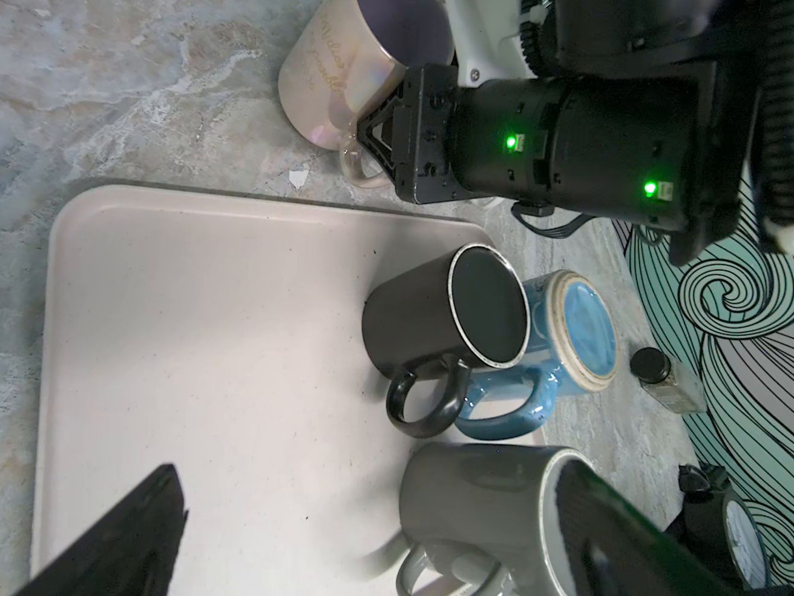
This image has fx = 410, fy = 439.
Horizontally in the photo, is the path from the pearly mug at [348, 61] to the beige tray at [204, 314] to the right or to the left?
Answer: Left.
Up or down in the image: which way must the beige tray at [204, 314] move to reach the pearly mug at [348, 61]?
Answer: Up.
